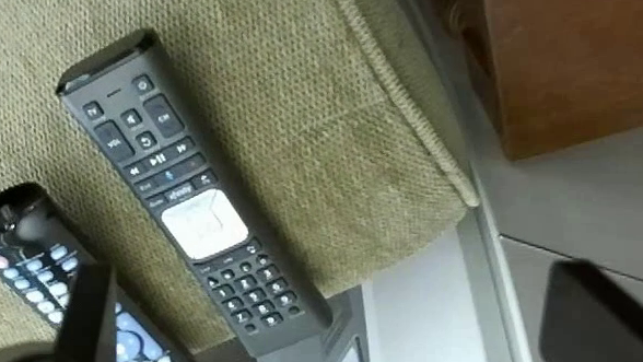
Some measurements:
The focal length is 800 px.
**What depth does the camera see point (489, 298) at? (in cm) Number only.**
49.2

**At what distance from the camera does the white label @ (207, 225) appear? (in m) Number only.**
0.385

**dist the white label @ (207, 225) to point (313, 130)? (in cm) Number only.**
6.9

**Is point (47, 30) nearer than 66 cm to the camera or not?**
Yes

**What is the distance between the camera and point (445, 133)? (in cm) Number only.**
42.7

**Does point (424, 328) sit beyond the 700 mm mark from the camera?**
No

